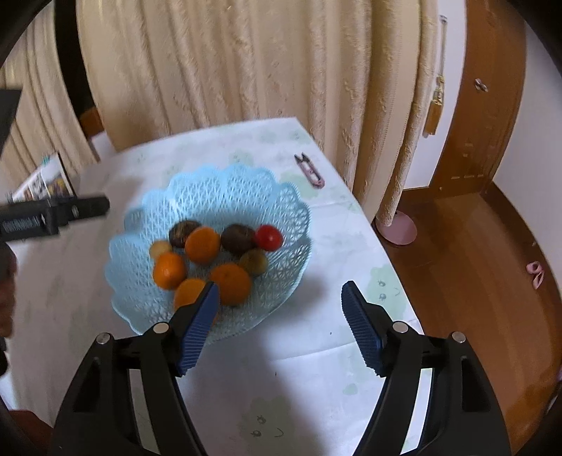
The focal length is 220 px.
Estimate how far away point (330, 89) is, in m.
0.602
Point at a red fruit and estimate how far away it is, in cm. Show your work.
Position in the image: (268, 236)
Opposite edges: (254, 231), (282, 244)
Size in pixels = √((282 - 254)² + (244 - 231)²) = 31 px
Actual size ≈ 3.0 cm
Distance = focal length · actual size / size in pixels = 220 · 3.0 / 31 = 21.3 cm
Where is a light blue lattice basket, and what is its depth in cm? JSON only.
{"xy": [224, 189], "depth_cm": 26.4}
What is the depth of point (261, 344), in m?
0.170
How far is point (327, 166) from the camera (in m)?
0.338
